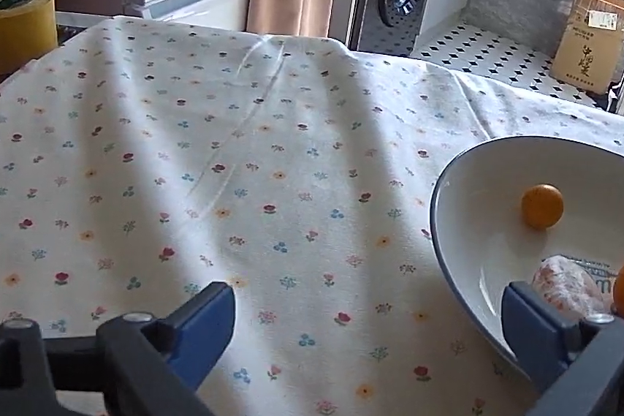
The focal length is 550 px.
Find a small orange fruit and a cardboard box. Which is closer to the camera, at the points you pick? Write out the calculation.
Small orange fruit: at (541, 206), depth: about 30.6 cm
Cardboard box: at (601, 18), depth: about 221.7 cm
Compare the depths: 30.6 < 221.7
Closer to the camera: small orange fruit
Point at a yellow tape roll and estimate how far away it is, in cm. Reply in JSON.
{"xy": [12, 22], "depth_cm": 34.5}
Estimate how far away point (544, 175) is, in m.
0.329
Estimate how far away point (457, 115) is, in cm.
42.0
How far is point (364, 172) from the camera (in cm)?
33.4
